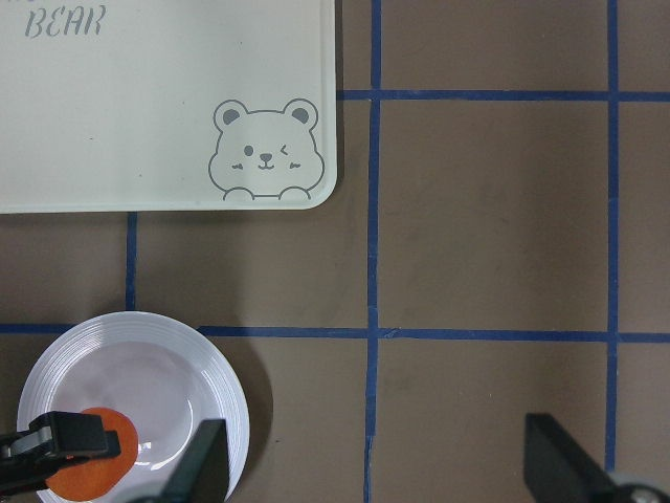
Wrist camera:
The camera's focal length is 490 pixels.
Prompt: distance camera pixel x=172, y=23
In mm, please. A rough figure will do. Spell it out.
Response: Four hundred ninety-three millimetres

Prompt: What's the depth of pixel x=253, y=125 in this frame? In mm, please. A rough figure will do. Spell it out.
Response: Four hundred ninety millimetres

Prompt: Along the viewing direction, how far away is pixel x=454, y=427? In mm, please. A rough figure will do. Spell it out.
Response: Four hundred eighty-nine millimetres

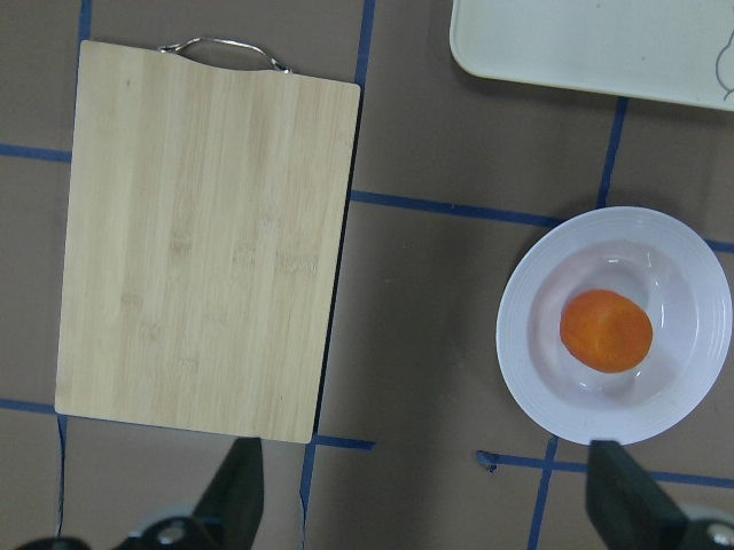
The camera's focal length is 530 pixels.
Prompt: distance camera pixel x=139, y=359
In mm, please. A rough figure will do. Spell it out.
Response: Four hundred ninety-seven millimetres

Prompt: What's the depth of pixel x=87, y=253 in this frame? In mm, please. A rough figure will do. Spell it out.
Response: Four hundred eighty-two millimetres

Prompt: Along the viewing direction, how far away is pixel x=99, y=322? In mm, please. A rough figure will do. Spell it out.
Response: Four hundred ninety-one millimetres

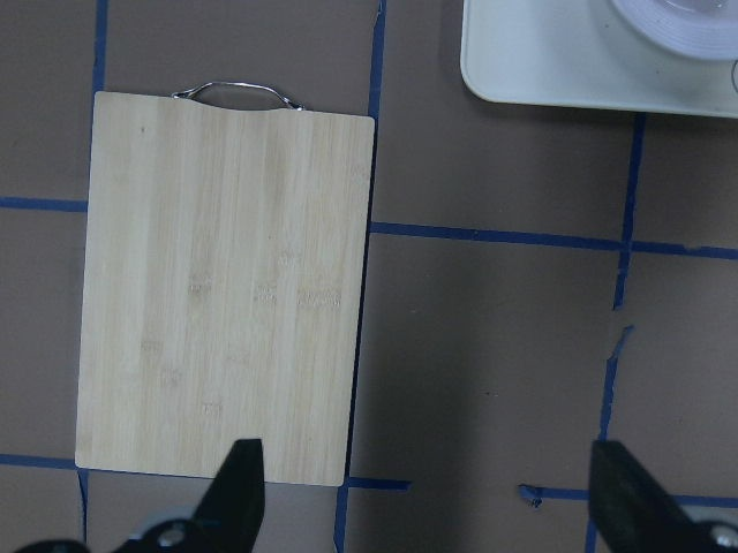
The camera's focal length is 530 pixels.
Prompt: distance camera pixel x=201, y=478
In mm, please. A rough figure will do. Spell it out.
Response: Four hundred ninety-three millimetres

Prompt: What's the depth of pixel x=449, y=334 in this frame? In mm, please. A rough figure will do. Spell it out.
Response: Four hundred ninety millimetres

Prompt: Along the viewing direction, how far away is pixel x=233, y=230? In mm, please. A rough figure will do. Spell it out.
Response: Four hundred seventy-two millimetres

